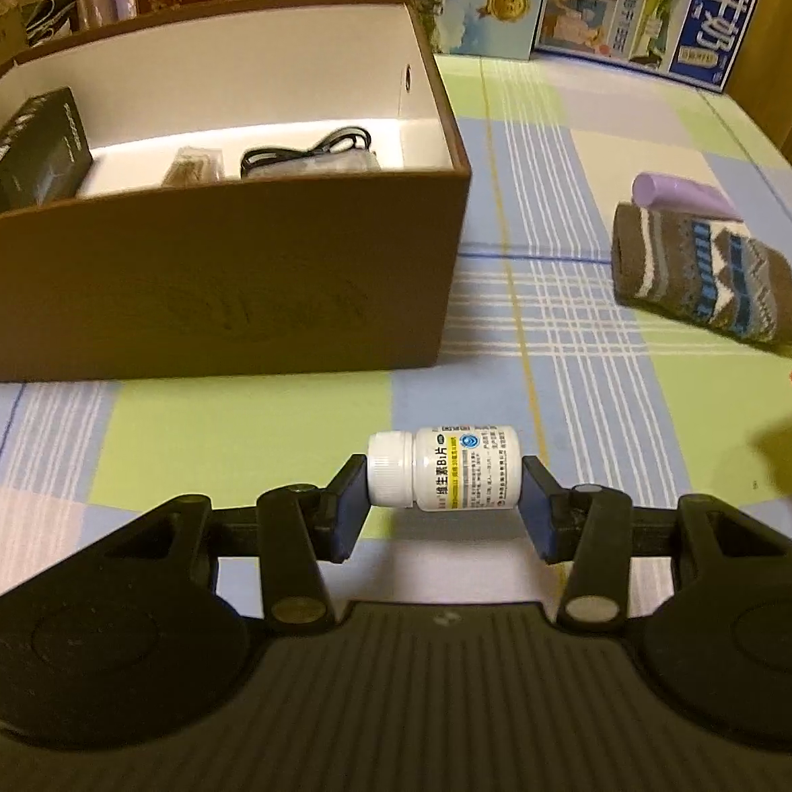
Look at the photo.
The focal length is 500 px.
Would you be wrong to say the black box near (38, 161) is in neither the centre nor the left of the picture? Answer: Yes.
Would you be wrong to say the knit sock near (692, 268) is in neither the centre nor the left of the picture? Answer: No.
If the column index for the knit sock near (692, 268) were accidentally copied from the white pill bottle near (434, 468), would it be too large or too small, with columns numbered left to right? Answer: Too small.
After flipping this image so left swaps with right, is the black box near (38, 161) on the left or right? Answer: Right.
